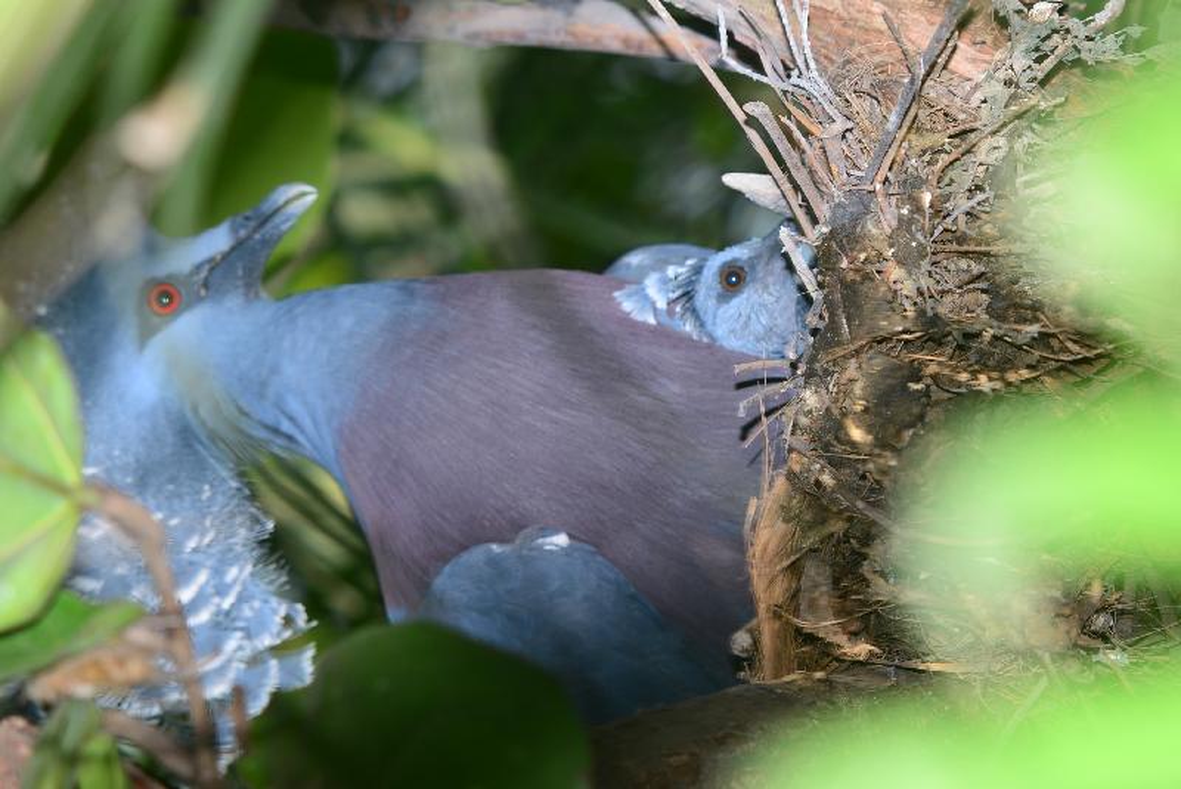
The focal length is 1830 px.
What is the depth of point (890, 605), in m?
0.627
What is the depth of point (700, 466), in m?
0.730
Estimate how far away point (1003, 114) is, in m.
0.612
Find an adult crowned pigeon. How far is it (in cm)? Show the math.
Pixel: (431, 451)
Edge pixels: (47, 321), (744, 551)
Size in pixels = sqrt((744 - 47)^2 + (551 - 321)^2) = 734 px
Physical size: about 30.0 cm
Distance = focal length * physical size / size in pixels = 1830 * 30.0 / 734 = 74.8 cm
